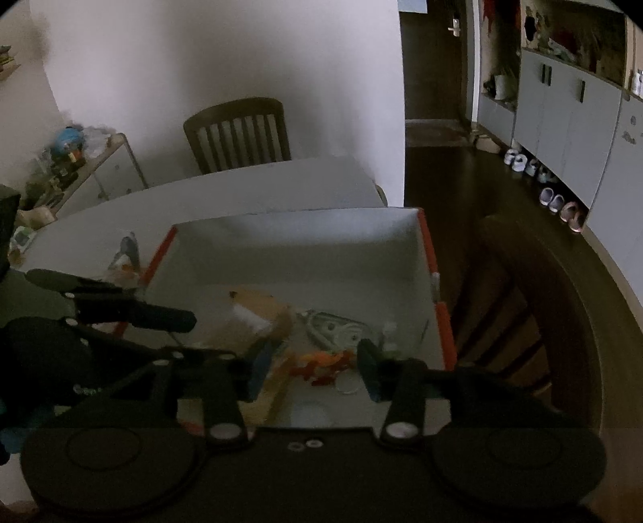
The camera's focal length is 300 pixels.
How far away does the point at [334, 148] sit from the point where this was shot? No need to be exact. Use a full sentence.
Relative to the camera, the point at [334, 148] sits at a depth of 1159 millimeters.
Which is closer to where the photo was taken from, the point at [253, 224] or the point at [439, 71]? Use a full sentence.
Looking at the point at [253, 224] and the point at [439, 71], what sits nearer the lens is the point at [253, 224].
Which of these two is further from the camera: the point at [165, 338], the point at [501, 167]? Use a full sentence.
Between the point at [165, 338] and the point at [501, 167], the one lying at greater depth is the point at [501, 167].
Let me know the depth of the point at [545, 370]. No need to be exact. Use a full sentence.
Looking through the camera, the point at [545, 370] is about 278 millimeters away.
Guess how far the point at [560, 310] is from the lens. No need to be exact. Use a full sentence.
The point at [560, 310] has a depth from the camera of 255 millimeters.
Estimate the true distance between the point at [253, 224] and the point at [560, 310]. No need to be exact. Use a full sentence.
Measured point to point, the point at [253, 224] and the point at [560, 310] are 347 millimeters apart.
